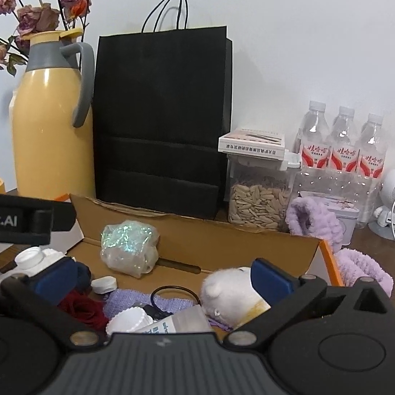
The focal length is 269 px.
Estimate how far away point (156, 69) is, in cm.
43.6
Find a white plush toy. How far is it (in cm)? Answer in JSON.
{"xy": [231, 291], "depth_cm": 22.0}
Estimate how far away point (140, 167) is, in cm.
49.6
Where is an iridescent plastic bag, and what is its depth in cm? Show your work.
Location: (128, 248)
Opposite edges: (100, 247), (157, 250)
Apparent size = √((157 - 100)² + (250 - 247)²) = 57 px
Real size ≈ 6.5 cm
Depth = focal length × real size / apparent size = 269 × 6.5 / 57 = 30.7 cm
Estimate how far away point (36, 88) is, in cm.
35.2
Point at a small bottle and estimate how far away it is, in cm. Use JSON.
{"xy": [182, 324], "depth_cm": 15.6}
